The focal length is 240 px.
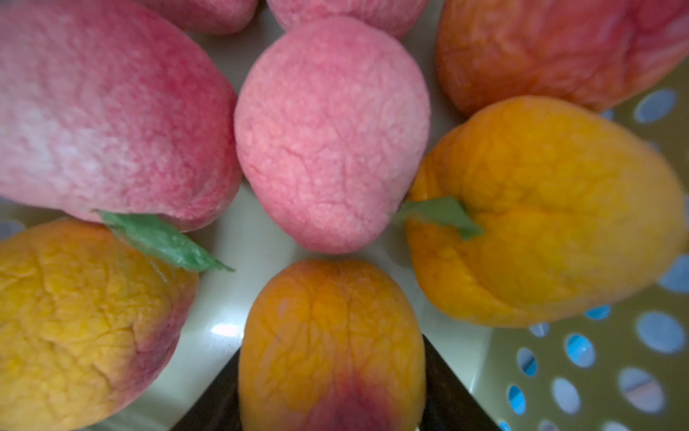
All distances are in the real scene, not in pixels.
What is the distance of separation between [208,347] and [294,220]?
0.097 meters

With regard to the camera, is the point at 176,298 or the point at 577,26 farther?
the point at 176,298

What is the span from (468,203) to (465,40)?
45mm

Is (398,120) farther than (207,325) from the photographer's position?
No

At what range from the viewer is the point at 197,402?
6.1 centimetres

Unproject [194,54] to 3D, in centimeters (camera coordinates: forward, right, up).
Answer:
(6.9, -4.1, 4.2)

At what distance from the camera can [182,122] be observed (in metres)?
0.063

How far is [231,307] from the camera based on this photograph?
0.383 ft

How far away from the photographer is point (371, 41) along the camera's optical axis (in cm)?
5.6

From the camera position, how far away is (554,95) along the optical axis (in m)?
0.063

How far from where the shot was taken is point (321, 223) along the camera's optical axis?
63mm

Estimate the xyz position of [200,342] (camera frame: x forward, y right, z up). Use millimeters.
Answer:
(120, -68, -61)

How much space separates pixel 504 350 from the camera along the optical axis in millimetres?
104

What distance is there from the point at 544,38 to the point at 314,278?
0.081 meters

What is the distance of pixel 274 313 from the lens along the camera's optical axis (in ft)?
0.221

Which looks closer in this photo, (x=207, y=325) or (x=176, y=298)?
(x=176, y=298)

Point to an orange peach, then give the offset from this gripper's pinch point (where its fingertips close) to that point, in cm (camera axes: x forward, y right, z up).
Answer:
(328, 336), offset (-3.3, -0.3, 2.1)

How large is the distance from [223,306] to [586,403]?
0.138 m
